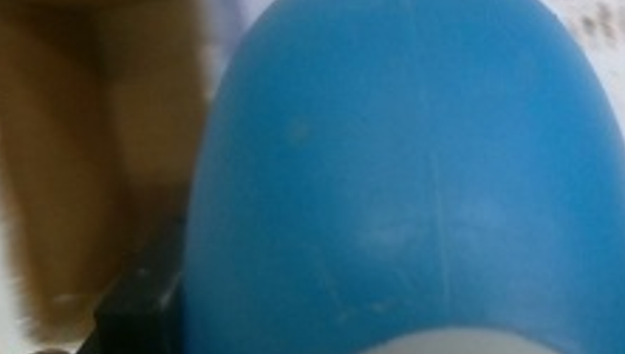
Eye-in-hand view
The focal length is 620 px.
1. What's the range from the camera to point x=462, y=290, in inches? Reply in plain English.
Point x=462, y=290 appears at a camera distance of 2.6 in.
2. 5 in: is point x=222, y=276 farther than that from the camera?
No.
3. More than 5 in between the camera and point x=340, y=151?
No.
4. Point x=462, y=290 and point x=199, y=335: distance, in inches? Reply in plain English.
A straight line from point x=462, y=290 to point x=199, y=335 would be 1.3 in long.
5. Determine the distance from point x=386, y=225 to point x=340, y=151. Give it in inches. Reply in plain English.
The straight-line distance between point x=386, y=225 and point x=340, y=151 is 0.4 in.
